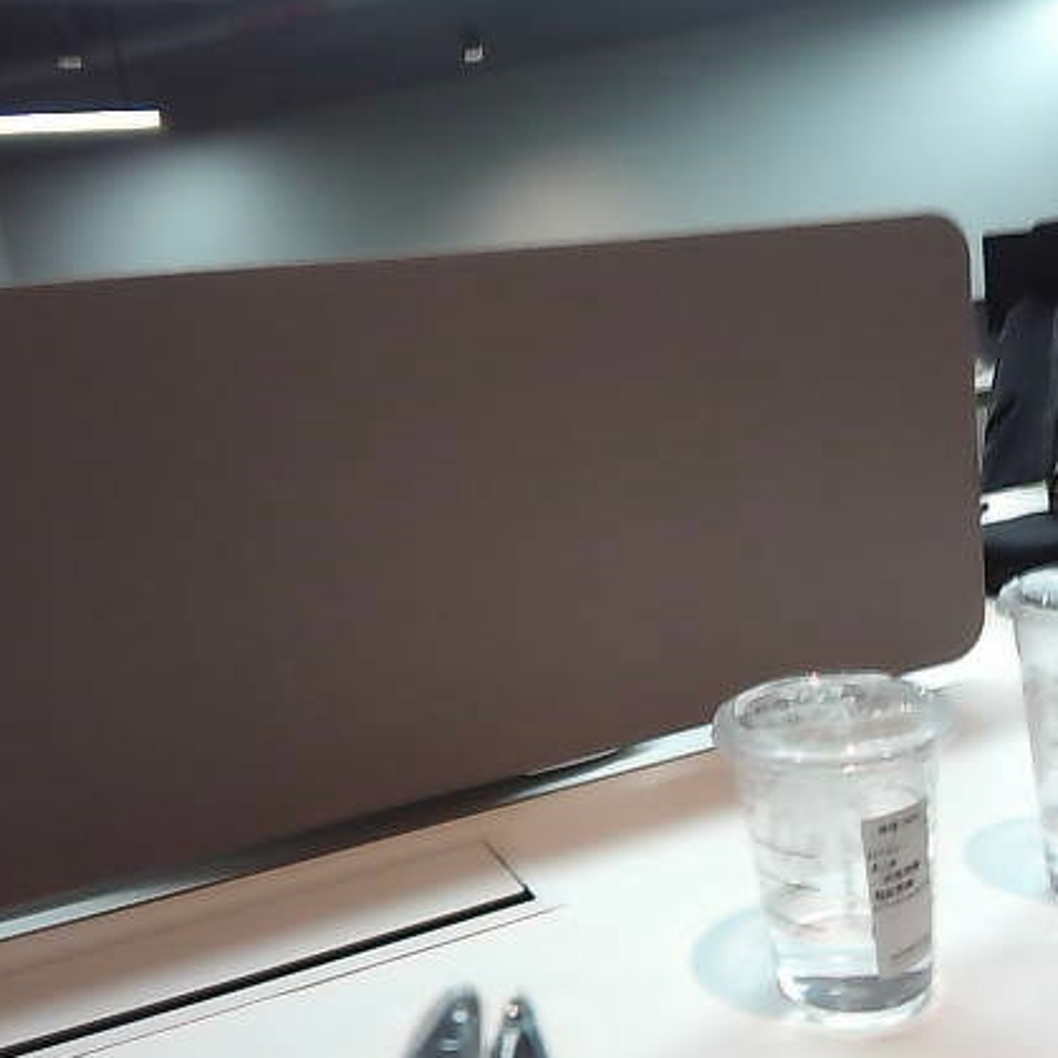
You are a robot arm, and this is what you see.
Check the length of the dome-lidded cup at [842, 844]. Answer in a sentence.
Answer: I'd put the dome-lidded cup at [842, 844] at 14.0 centimeters.
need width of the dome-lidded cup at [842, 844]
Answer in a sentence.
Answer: It's about 7.2 centimeters across.
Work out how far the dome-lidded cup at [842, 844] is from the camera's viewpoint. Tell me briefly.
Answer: 45.1 centimeters or so.
